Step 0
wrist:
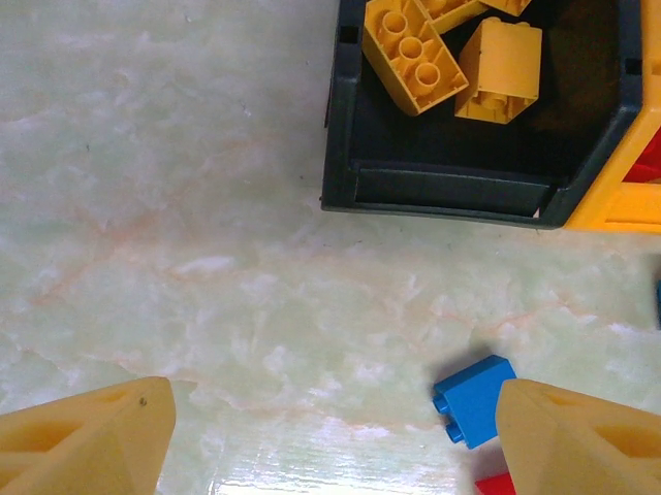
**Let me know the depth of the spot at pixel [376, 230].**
22.3 cm.

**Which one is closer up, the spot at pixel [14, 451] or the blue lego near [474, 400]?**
The spot at pixel [14, 451].

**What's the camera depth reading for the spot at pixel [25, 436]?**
6.9 cm.

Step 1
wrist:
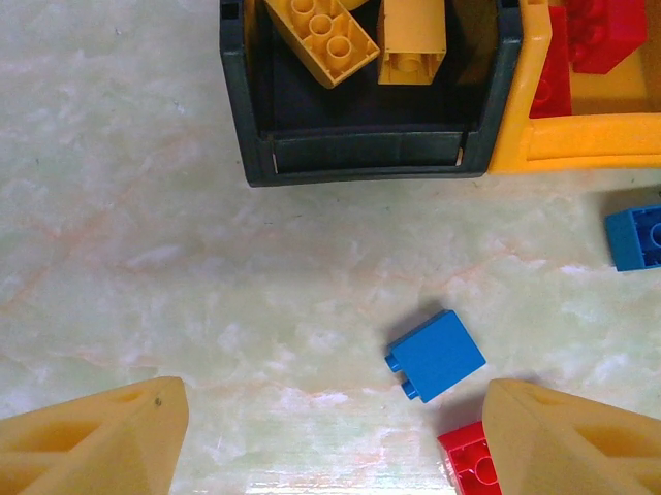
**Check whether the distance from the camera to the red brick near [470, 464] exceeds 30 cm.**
No.

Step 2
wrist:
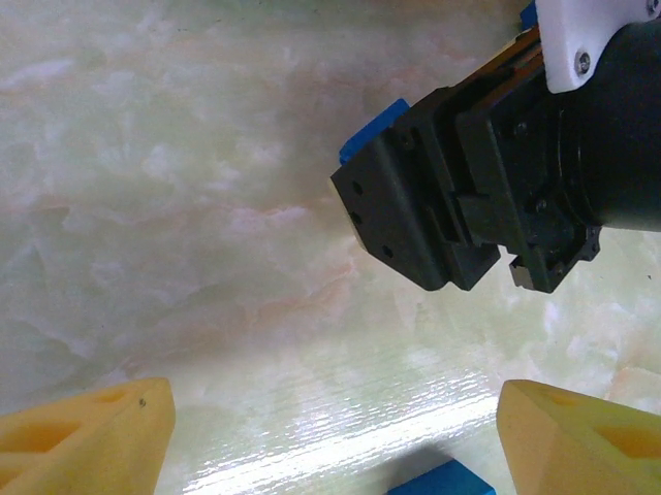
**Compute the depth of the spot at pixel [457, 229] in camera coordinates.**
12.3 cm.

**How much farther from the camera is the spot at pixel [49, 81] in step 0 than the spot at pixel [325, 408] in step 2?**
2.9 cm.

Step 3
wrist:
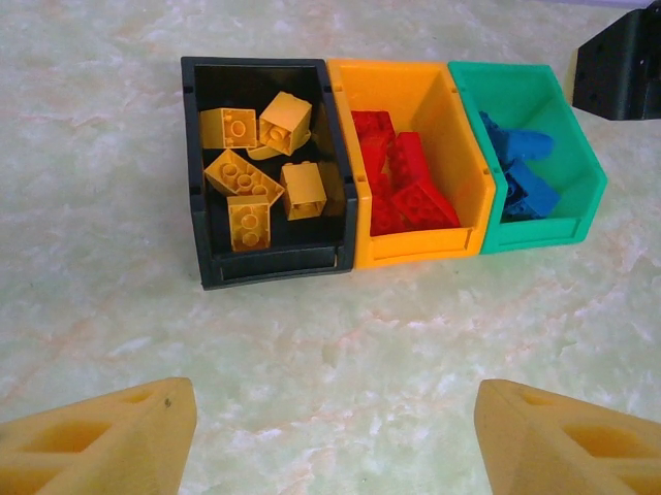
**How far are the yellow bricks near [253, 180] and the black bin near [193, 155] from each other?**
7.9 cm.

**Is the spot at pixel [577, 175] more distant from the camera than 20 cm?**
Yes.

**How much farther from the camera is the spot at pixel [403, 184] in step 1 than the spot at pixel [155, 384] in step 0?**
14.6 cm.

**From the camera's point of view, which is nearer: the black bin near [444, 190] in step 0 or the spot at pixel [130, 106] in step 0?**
The black bin near [444, 190] in step 0.

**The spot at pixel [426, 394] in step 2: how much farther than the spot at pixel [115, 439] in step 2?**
12.9 cm.

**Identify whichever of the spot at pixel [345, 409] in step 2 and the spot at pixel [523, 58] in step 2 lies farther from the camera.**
The spot at pixel [345, 409] in step 2.

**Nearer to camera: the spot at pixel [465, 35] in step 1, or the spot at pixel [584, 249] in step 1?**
The spot at pixel [465, 35] in step 1.

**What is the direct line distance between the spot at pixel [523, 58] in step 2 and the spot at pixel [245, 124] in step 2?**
12.5 cm.

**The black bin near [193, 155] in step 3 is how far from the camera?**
29.1 cm.

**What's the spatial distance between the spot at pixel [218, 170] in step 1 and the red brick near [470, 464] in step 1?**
20.1 cm.

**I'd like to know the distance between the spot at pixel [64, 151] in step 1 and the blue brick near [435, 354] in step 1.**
23.6 cm.

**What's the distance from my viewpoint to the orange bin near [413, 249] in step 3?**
34.7 cm.

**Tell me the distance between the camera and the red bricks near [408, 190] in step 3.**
35.6 cm.

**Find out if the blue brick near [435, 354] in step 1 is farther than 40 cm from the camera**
No.

